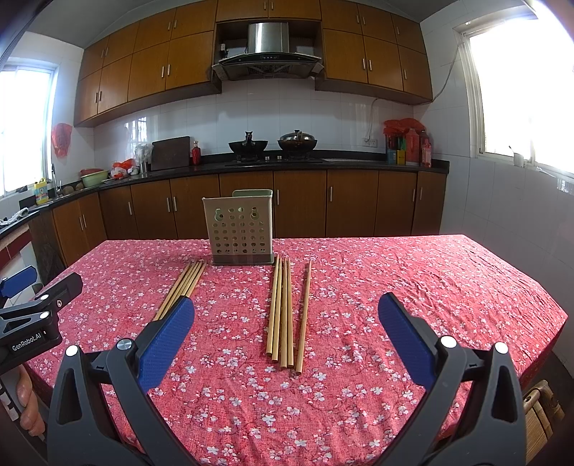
[request] For this image, determine the depth of the holey holder at (238, 229). [meters]
[reply] 0.42 metres
[request] For this image, determine the depth of pixel (298, 364). [meters]
[reply] 0.21 metres
[request] For this image, determine the depth of pixel (474, 278). [meters]
[reply] 0.34 metres
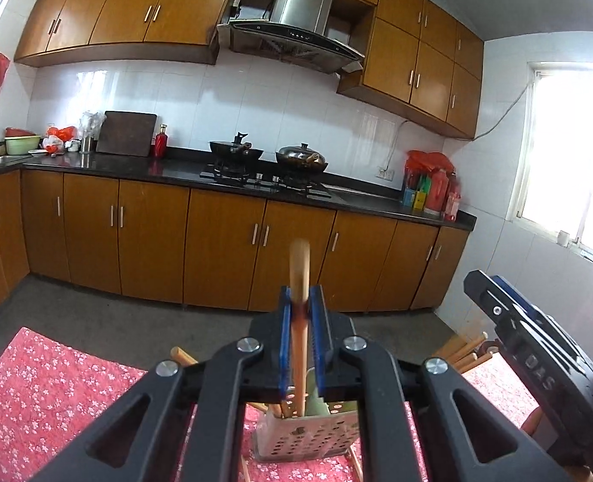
[request] For this image, determine the depth of pixel (242, 230). [meters]
[reply] 1.29 metres
[request] For this image, determine the depth of the holder at (301, 442). [meters]
[reply] 0.23 metres
[request] For this image, determine the depth of the chopstick at (300, 292). [meters]
[reply] 0.11 metres
